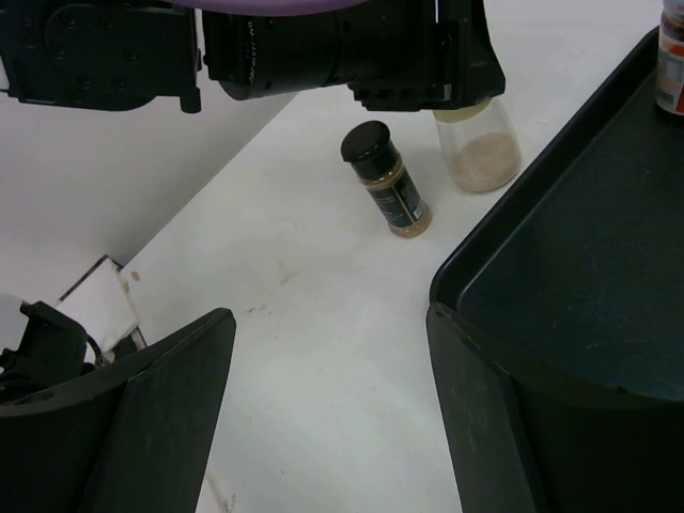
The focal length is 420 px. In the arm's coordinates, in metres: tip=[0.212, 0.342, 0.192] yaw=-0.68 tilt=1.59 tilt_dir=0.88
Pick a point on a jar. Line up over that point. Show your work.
Jar: at (666, 72)
Spot straight below the gripper: (463, 449)
Error right in the image ≈ 0.206 m
Error up in the image ≈ 0.216 m
Image right, in the arm's axes = (cos(yaw), sin(yaw)) = (cos(-0.68), sin(-0.68)) = (0.778, -0.629)
Image up, in the arm's axes = (-sin(yaw), cos(yaw)) = (0.629, 0.778)
Move = error right * image right + error up * image up = 0.206 * (0.778, -0.629) + 0.216 * (0.629, 0.778) = (0.296, 0.038) m
Goal = tip + move = (0.212, 0.342) + (0.296, 0.038) = (0.508, 0.380) m
Length of the move = sqrt(0.296^2 + 0.038^2) = 0.298 m
Lined up before moving (within 0.02 m)? 0.298 >= 0.02, so no
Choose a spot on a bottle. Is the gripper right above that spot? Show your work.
Bottle: at (481, 150)
Spot straight below the gripper: (463, 449)
Error right in the image ≈ 0.071 m
Error up in the image ≈ 0.204 m
Image right, in the arm's axes = (cos(yaw), sin(yaw)) = (cos(-0.68), sin(-0.68)) = (0.778, -0.629)
Image up, in the arm's axes = (-sin(yaw), cos(yaw)) = (0.629, 0.778)
Move = error right * image right + error up * image up = 0.071 * (0.778, -0.629) + 0.204 * (0.629, 0.778) = (0.184, 0.114) m
Goal = tip + move = (0.212, 0.342) + (0.184, 0.114) = (0.396, 0.456) m
Length of the move = sqrt(0.184^2 + 0.114^2) = 0.216 m
Lined up (within 0.02 m)? 0.216 >= 0.02, so no
